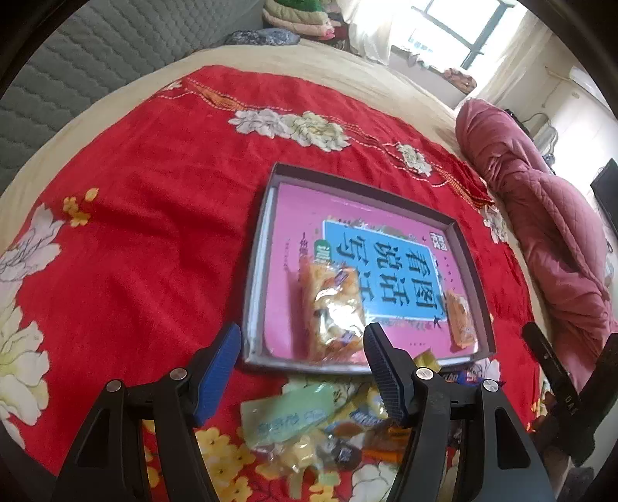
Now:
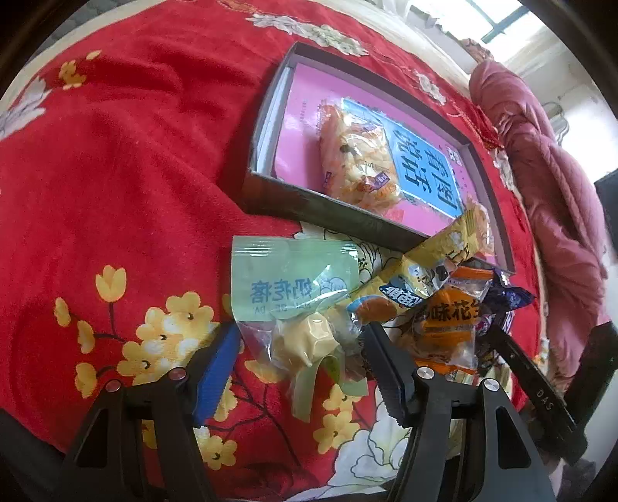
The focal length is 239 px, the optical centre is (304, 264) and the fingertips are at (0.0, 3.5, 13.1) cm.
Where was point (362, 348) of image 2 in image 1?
[335, 457]
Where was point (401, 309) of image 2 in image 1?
[366, 428]
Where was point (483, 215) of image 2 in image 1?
[461, 308]
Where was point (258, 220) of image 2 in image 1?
[255, 380]
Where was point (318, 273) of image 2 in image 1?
[302, 409]
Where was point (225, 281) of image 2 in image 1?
[237, 421]
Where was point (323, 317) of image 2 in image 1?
[307, 439]
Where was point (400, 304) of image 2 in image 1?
[365, 425]
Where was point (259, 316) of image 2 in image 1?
[262, 442]
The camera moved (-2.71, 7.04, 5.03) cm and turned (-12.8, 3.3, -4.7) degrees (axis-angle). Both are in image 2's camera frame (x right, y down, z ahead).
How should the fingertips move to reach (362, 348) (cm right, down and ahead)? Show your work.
Same point in image 1: (335, 457)
Lens distortion: large, but it mostly cancels out here
Corrected for the turn = (335, 457) rotated by (12.8, -3.3, 4.7) degrees = (306, 382)
Disparity in x = 306 - 362 = -56 px
Pixels from centre = 306 - 304 = 2 px
Depth = (focal length * move right - pixels from centre * move ahead) / disparity = (239 * (-2.71) - 2 * 5.03) / (-56) = (-647.69 - 10.06) / (-56) = -657.75 / (-56) = 11.7 cm
Right of the camera ≈ 3.1 cm
Down from the camera ≈ 4.5 cm
From the fingertips = (right, down, depth) - fingertips = (3.1, 4.5, 11.7) - (0.0, 3.5, 13.1) = (3.1, 1.0, -1.4) cm
Between the fingers? maybe
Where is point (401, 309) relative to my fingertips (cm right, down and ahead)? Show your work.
Same point in image 1: (366, 428)
Lens distortion: large, but it mostly cancels out here
Corrected for the turn = (366, 428) rotated by (12.8, -3.3, 4.7) degrees = (335, 361)
Disparity in x = 335 - 401 = -66 px
Pixels from centre = 335 - 304 = 31 px
Depth = (focal length * move right - pixels from centre * move ahead) / disparity = (239 * (-2.71) - 31 * 5.03) / (-66) = (-647.69 - 155.93) / (-66) = -803.62 / (-66) = 12.2 cm
Right of the camera ≈ 5.3 cm
Down from the camera ≈ 2.5 cm
From the fingertips = (right, down, depth) - fingertips = (5.3, 2.5, 12.2) - (0.0, 3.5, 13.1) = (5.3, -1.0, -0.9) cm
Between the fingers? no
